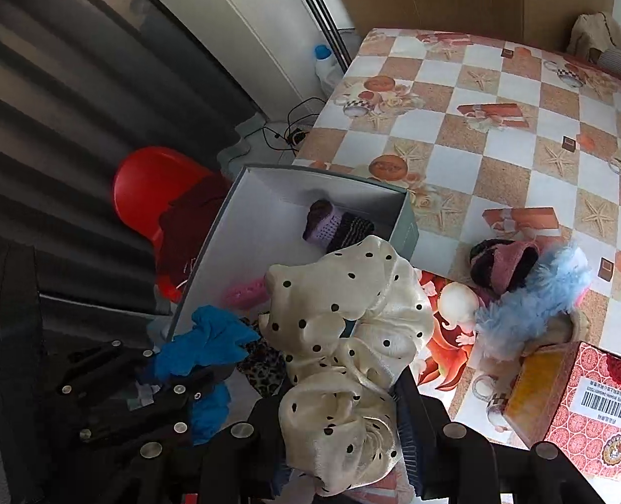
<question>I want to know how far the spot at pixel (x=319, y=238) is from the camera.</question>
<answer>13.3 in</answer>
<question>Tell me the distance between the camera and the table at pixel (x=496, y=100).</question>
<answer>13.9 in</answer>
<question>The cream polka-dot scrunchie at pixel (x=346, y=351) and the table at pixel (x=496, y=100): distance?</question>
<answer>17.3 in</answer>
